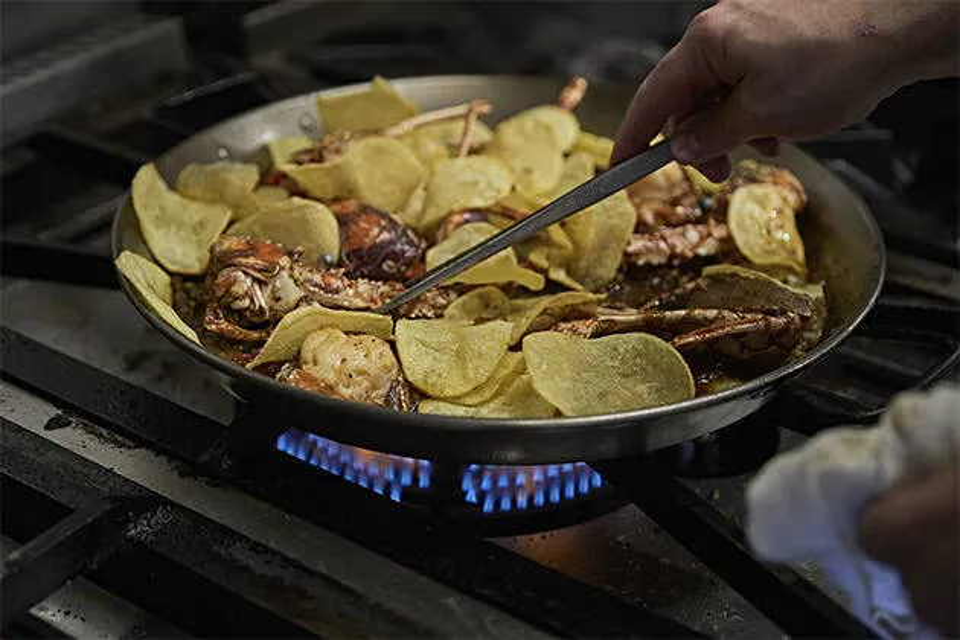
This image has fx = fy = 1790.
Query: Please give distance of the potato chip located at (605, 372) from the frying pan located at (564, 436).
A) 4.5 cm
B) 6.6 cm
C) 9.7 cm
D) 14.2 cm
Result: B) 6.6 cm
Query: Please give distance of pixel (377, 119) from the metal tongs located at (541, 220).
A) 19.1 cm
B) 10.5 cm
C) 5.8 cm
Result: A) 19.1 cm
Query: Please give distance of pixel (723, 241) from pixel (16, 380).
A) 22.4 cm
B) 35.2 cm
Result: B) 35.2 cm
Query: What's the depth to pixel (16, 380)?
A) 82.1 cm
B) 41.5 cm
C) 29.5 cm
D) 58.4 cm
Result: A) 82.1 cm
Query: So how far away from us is the potato chip located at (605, 372) in this picture?
A) 77.0 cm
B) 438.3 cm
C) 137.5 cm
D) 245.5 cm
Result: A) 77.0 cm
Query: What's nearer the camera in this picture, the frying pan located at (564, 436) or the metal tongs?
A) the metal tongs
B) the frying pan
Result: B) the frying pan
